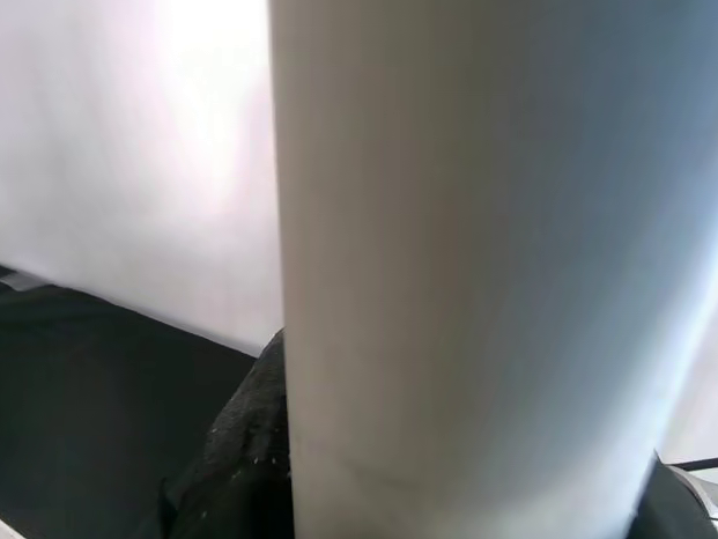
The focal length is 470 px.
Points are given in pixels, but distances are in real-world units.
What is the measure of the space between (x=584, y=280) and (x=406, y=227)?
25 mm

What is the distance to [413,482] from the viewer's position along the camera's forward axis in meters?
0.064

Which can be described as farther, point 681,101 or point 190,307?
point 190,307

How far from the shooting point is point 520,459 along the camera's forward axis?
0.063 metres

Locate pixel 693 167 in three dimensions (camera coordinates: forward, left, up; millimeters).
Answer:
(69, -49, 15)

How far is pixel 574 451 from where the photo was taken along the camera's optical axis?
6.4 centimetres

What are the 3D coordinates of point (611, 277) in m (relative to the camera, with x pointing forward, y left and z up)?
(0.062, -0.033, -0.001)

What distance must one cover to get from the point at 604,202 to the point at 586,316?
0.59 inches

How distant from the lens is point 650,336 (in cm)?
6.7

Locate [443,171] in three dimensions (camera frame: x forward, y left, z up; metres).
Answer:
(0.063, -0.011, 0.013)

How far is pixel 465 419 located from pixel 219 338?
1.774 ft

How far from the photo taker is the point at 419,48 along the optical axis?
65 millimetres

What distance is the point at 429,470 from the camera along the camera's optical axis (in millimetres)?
64

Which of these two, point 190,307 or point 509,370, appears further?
point 190,307

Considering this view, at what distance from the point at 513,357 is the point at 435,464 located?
0.018m

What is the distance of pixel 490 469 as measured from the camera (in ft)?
0.208

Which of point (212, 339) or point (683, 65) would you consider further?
point (212, 339)

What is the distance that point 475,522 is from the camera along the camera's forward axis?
6.3cm

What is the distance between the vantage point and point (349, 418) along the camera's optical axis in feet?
0.226

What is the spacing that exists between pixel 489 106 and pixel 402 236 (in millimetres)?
20
